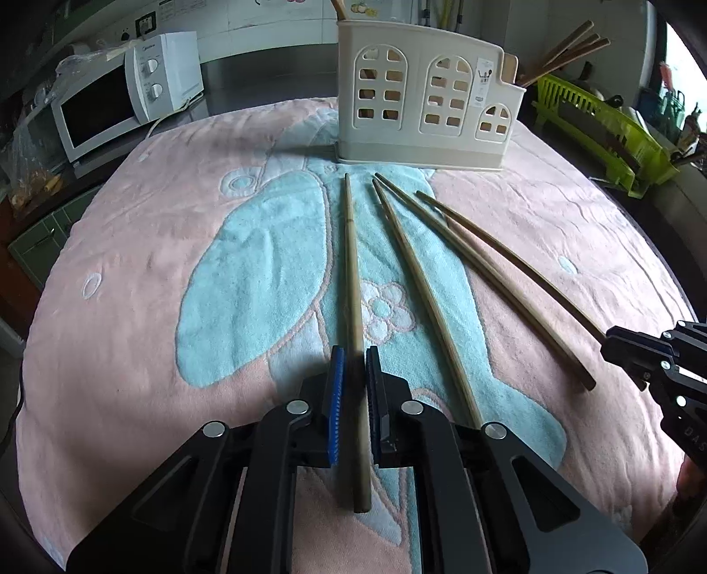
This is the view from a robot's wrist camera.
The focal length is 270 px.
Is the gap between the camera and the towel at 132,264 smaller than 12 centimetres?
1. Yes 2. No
2
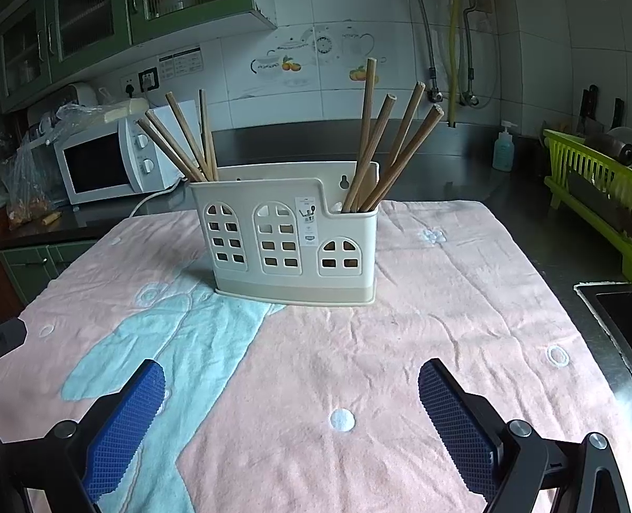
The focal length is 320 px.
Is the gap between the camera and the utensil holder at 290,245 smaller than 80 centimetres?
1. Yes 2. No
1
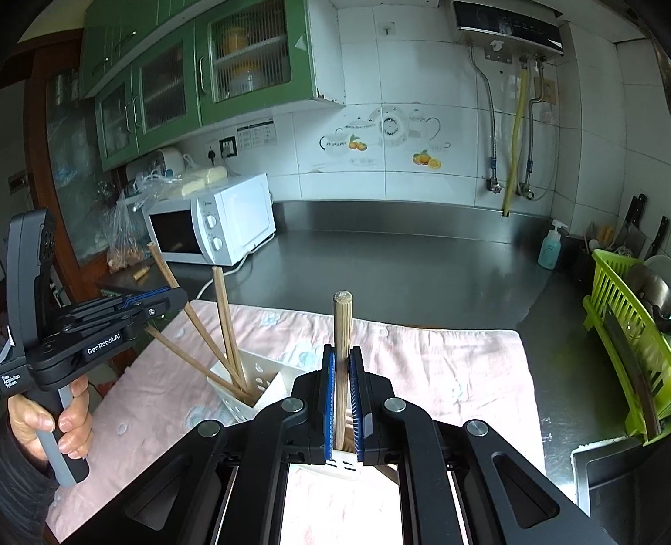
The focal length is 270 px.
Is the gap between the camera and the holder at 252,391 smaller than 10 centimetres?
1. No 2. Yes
1
